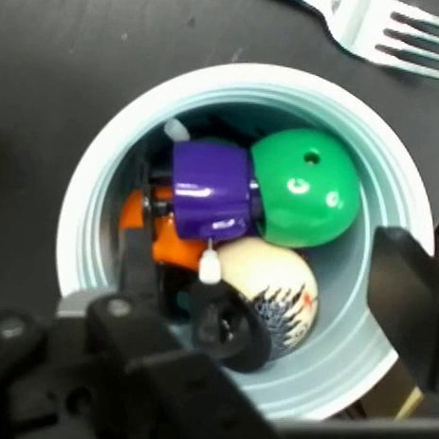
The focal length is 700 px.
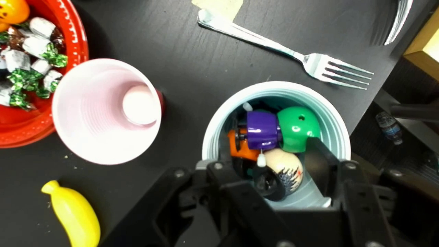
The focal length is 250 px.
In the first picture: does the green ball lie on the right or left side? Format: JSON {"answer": "right"}
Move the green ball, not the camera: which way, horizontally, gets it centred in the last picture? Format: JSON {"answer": "left"}
